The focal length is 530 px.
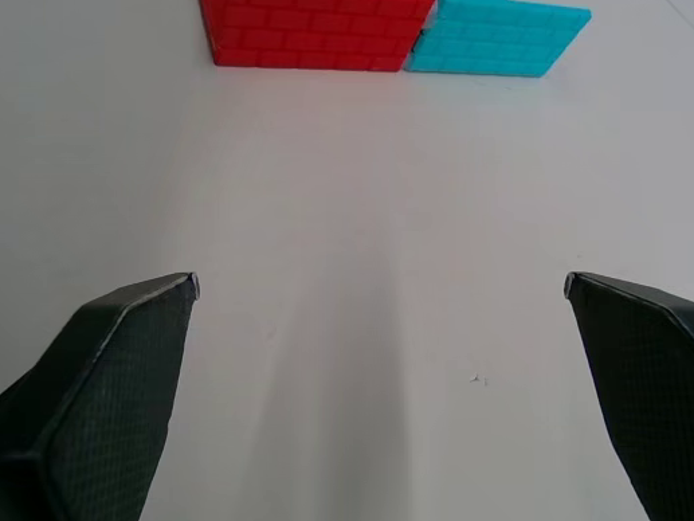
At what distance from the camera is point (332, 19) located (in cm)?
19.5

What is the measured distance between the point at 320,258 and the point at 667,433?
116 millimetres

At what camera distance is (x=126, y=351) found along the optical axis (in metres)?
0.071

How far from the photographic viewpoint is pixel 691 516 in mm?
65

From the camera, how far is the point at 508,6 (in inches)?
8.42

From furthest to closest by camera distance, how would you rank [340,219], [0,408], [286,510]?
1. [340,219]
2. [286,510]
3. [0,408]

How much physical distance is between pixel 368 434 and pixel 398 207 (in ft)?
0.270

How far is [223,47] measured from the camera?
0.194 m

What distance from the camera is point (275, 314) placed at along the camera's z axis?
15.7cm

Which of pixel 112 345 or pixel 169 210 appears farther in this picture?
pixel 169 210

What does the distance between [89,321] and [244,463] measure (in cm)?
7.6

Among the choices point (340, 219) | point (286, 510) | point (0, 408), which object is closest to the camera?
point (0, 408)

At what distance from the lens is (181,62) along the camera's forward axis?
0.641 feet

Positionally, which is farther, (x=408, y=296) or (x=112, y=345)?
(x=408, y=296)

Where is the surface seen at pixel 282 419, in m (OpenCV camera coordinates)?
(-0.017, 0.042, 0.142)

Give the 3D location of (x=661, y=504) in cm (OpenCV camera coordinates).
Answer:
(4.3, 3.3, 7.1)

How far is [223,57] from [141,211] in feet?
0.238

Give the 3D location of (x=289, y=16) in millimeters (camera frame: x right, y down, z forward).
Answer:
(-20, -87, 189)

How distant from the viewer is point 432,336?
0.556 feet

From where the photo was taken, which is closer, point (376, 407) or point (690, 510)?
point (690, 510)

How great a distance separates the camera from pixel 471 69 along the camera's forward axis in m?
0.240

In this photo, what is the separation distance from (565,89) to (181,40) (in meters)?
0.186

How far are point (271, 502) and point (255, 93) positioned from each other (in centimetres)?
14.1
